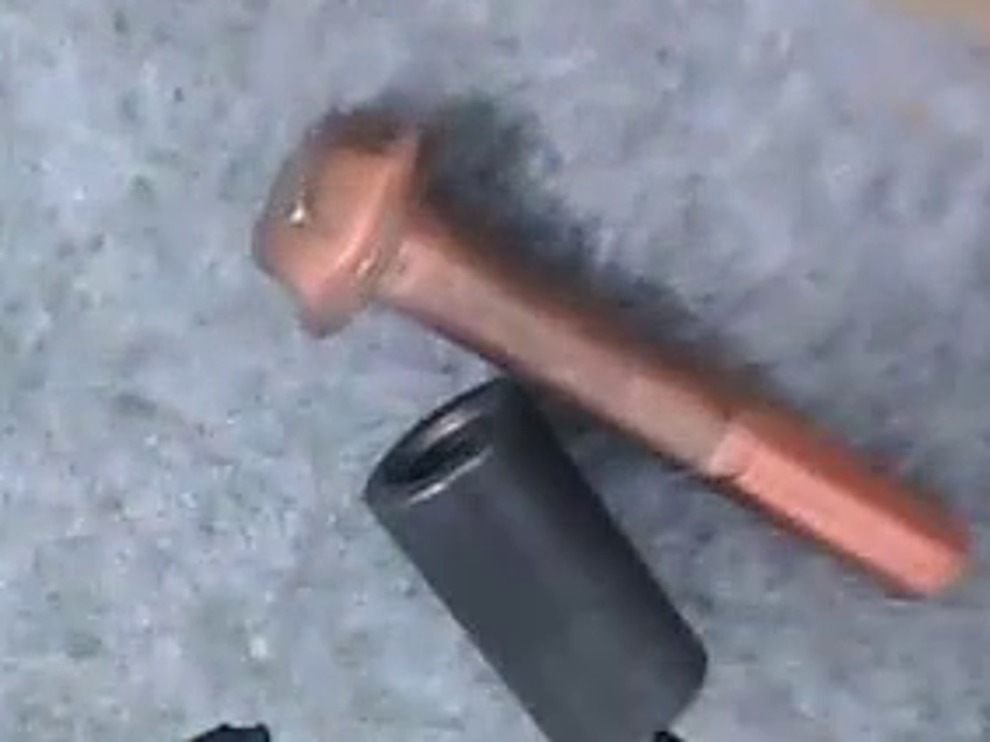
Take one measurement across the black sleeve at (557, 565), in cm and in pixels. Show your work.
Actual size ≈ 1.7 cm
Endpoints: (466, 634), (614, 522)
Apparent size = √((614 − 466)² + (634 − 522)²) = 186 px
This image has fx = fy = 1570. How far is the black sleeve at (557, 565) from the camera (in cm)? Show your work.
Depth = focal length × actual size / apparent size = 1570 × 1.7 / 186 = 14.3 cm
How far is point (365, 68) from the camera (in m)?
0.142
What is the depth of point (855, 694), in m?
0.166
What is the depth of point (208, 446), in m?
0.155
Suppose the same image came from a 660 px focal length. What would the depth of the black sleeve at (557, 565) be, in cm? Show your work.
Depth = focal length × actual size / apparent size = 660 × 1.7 / 186 = 6.0 cm
